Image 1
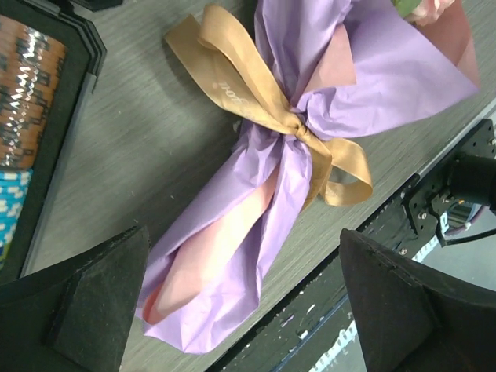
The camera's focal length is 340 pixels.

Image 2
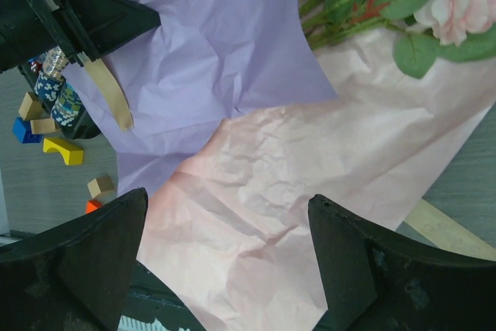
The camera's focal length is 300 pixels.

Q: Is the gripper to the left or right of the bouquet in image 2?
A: left
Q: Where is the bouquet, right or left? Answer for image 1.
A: right
